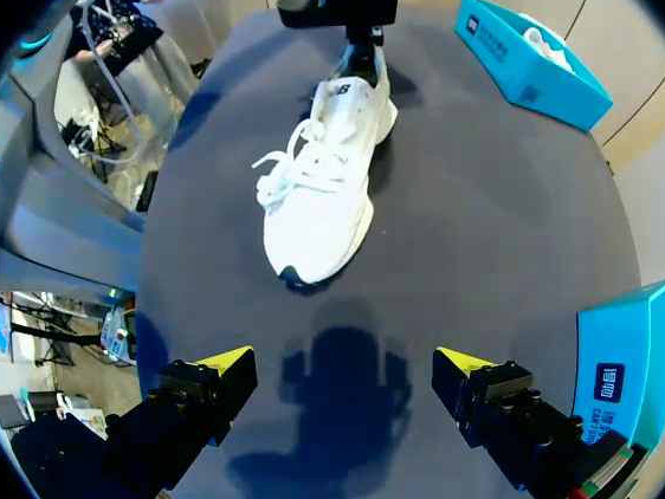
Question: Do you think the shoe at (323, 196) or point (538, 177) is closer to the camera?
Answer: the shoe at (323, 196)

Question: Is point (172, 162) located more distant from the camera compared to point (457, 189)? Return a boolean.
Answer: true

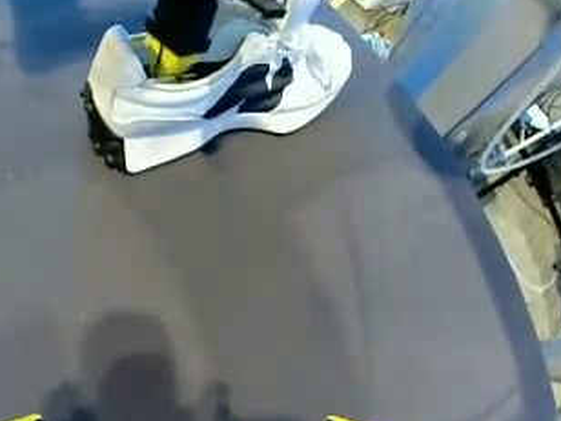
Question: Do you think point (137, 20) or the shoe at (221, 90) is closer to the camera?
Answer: the shoe at (221, 90)

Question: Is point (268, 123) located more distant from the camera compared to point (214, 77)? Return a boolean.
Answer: true

